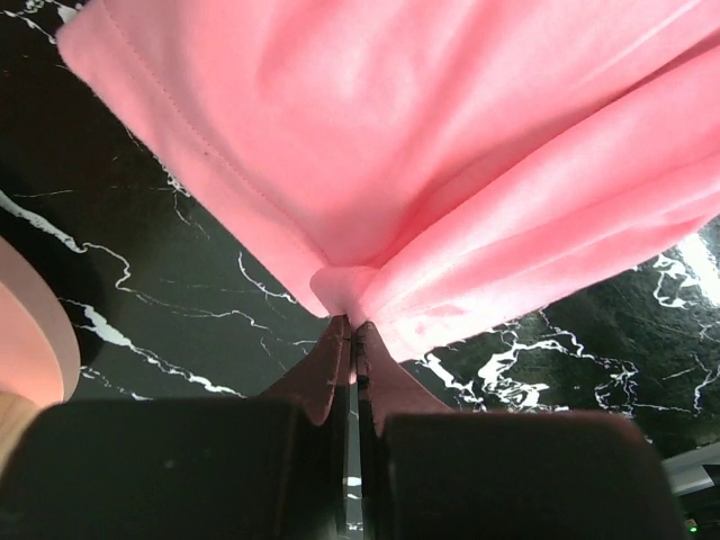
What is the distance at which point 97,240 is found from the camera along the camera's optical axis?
18.2cm

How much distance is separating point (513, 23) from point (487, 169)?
4.6 cm

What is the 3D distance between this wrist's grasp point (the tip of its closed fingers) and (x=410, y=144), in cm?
6.7

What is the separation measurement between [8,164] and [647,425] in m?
0.34

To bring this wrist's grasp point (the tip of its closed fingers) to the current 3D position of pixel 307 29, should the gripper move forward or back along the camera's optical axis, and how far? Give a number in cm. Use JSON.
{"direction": "back", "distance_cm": 1.9}

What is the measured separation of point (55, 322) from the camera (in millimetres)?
181

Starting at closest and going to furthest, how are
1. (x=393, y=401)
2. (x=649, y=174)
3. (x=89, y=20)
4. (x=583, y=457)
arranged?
(x=583, y=457) → (x=393, y=401) → (x=89, y=20) → (x=649, y=174)

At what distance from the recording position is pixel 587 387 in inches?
9.35

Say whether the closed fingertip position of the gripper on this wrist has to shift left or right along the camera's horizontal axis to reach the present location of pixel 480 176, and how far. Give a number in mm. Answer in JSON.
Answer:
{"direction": "right", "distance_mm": 44}

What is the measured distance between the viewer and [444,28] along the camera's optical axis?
13.1cm

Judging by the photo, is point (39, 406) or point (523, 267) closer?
point (523, 267)

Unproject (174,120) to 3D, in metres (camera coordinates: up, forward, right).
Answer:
(0.051, 0.145, -0.062)

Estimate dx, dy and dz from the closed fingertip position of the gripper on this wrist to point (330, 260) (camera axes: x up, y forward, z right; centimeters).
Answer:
(2.5, 2.5, -1.1)

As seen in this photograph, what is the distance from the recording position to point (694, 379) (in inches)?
9.18

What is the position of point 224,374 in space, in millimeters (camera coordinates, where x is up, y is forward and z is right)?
(-53, 232, -73)

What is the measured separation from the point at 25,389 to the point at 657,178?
27.2 cm

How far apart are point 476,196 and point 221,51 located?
94 millimetres

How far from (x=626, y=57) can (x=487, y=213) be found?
0.06 m

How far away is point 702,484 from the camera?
0.30 m

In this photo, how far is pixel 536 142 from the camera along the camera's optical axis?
151 mm

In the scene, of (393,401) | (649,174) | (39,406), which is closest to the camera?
(393,401)

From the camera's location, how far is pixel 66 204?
0.17 metres

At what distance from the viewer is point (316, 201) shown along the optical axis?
0.16 meters

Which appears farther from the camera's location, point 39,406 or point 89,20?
point 39,406

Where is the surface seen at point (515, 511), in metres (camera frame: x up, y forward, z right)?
(-0.016, 0.029, 0.010)

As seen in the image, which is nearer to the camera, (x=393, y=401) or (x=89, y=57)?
(x=393, y=401)
